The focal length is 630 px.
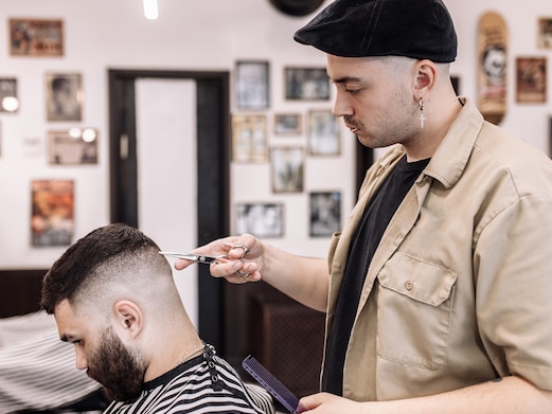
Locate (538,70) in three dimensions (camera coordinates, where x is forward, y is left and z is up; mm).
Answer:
(4486, -1846, 961)

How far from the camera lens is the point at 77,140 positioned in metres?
4.08

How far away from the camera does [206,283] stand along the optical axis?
4.36m

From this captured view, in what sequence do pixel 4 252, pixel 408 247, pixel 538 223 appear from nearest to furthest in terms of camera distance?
pixel 538 223 → pixel 408 247 → pixel 4 252

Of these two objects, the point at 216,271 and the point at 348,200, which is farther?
the point at 348,200

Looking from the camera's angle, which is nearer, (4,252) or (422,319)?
(422,319)

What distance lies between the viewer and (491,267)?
1059 millimetres

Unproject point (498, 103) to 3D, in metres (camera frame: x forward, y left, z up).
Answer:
(4.39, -1.53, 0.72)

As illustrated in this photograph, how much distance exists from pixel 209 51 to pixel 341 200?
135 cm

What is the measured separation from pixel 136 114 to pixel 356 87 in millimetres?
3186

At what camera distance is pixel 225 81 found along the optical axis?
419 cm

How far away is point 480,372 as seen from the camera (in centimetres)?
115

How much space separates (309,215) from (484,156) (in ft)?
10.5

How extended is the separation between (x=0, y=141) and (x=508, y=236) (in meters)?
3.69

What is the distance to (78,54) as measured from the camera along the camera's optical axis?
13.2 ft

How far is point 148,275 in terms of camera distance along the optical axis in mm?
1377

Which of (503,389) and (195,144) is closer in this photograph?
(503,389)

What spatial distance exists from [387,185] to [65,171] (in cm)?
309

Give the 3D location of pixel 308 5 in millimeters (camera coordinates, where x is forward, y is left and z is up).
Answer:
(4157, -216, 1329)

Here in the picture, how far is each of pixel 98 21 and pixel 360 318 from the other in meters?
3.38

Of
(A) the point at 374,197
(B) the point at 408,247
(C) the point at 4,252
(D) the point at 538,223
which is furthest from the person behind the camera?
(C) the point at 4,252

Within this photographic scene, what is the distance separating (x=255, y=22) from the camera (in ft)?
13.8

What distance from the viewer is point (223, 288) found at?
170 inches
